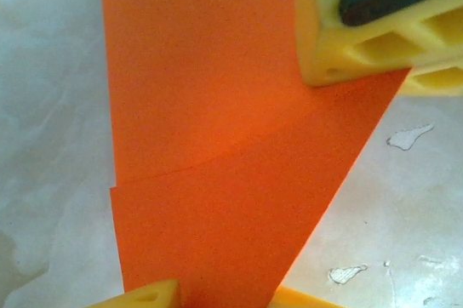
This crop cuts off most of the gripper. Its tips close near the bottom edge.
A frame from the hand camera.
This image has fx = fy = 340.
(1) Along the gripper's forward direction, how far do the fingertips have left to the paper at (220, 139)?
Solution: approx. 3.5 centimetres
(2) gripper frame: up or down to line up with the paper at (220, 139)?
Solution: up
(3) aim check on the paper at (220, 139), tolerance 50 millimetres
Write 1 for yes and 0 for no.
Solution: 1
